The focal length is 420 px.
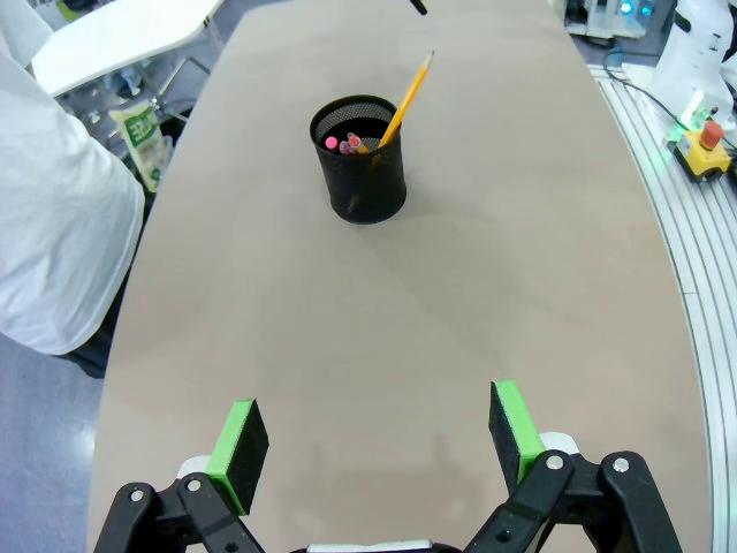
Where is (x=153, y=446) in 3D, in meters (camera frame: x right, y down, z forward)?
(-0.208, 0.156, 0.342)

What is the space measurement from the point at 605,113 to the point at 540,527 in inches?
21.79

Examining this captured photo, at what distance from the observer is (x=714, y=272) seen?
485mm

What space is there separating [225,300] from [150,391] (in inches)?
4.80

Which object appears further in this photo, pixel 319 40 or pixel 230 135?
pixel 319 40

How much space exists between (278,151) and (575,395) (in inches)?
16.70

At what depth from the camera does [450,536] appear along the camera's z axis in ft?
0.931

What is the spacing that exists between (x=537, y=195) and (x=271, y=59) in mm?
468

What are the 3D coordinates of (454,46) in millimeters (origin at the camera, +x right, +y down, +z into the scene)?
(126, -359, 556)

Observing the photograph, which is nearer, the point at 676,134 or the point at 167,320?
the point at 167,320

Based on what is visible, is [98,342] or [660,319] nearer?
[660,319]

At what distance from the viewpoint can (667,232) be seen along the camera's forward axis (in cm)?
52.7

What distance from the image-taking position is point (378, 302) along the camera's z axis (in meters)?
0.383

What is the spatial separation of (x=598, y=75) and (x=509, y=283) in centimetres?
63.5

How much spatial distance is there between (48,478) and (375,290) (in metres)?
1.810

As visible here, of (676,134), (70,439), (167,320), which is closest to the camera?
(167,320)

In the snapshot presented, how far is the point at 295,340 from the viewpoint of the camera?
376mm

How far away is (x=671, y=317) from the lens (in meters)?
0.336

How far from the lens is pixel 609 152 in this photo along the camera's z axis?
0.434m

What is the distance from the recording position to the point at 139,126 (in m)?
1.466

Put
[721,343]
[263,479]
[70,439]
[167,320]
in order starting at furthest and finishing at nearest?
[70,439], [721,343], [167,320], [263,479]

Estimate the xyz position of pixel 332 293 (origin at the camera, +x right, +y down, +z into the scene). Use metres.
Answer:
(-0.036, 0.009, 0.393)

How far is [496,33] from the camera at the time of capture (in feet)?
1.854
